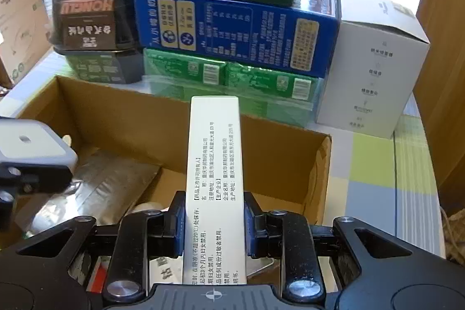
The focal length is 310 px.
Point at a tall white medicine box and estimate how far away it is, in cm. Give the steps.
Location: (214, 152)
Opposite edges: (185, 190), (243, 190)
Size in pixels = 243 - 185 = 58 px
Real size ≈ 2.3 cm
Distance from the camera = focal length × real size / size in pixels = 310 × 2.3 / 58 = 12.3 cm
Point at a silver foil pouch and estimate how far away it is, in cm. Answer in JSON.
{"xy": [98, 186], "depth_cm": 32.8}
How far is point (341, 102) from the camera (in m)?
0.43
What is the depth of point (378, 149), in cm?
42.9
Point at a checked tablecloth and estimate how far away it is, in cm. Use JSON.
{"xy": [379, 169], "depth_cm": 40.2}
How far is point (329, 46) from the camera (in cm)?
36.2
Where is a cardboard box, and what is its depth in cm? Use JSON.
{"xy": [140, 123], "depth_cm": 35.6}
